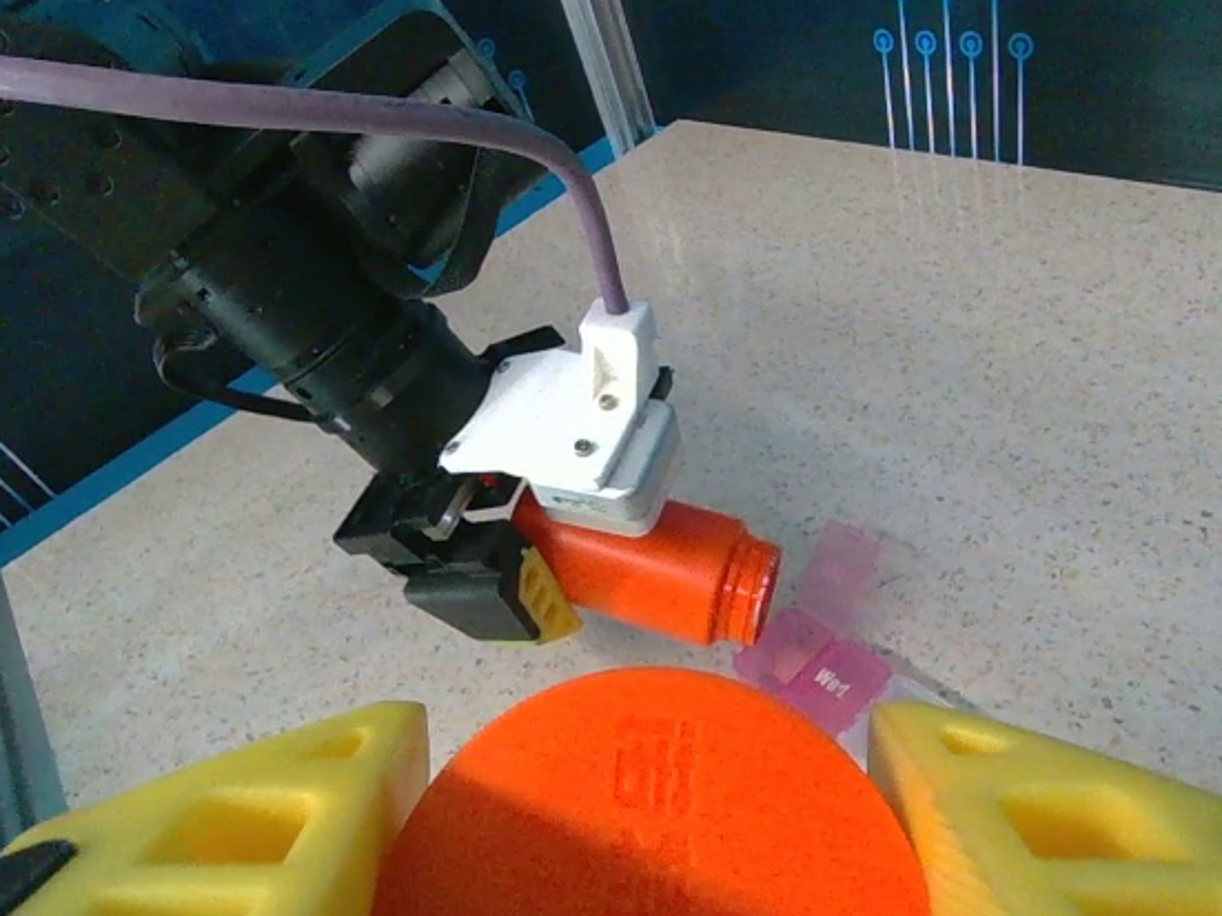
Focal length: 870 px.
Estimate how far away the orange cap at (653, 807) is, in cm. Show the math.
Actual span: about 4.2 cm
Opposite edges: (418, 807), (886, 807)
Span in pixels = 886 - 418 = 468 px
Distance = focal length * actual span / span in pixels = 870 * 4.2 / 468 = 7.8 cm
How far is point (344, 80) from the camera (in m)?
0.253
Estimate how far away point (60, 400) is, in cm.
67.6
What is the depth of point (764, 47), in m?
0.746
